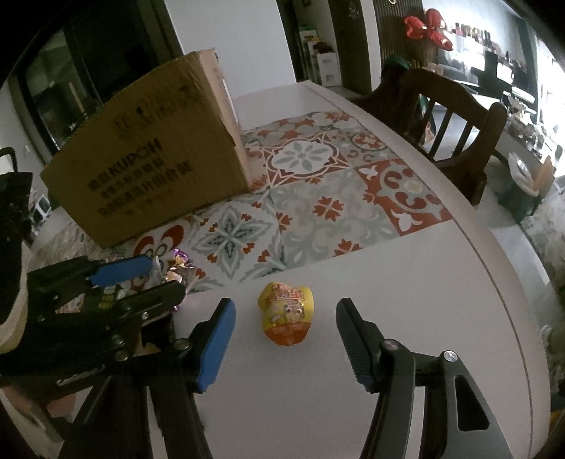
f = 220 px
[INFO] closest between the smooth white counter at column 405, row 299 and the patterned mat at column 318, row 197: the smooth white counter
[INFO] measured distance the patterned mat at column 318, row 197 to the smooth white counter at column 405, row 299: 11.9 centimeters
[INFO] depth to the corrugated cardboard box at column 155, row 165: 16.7 centimeters
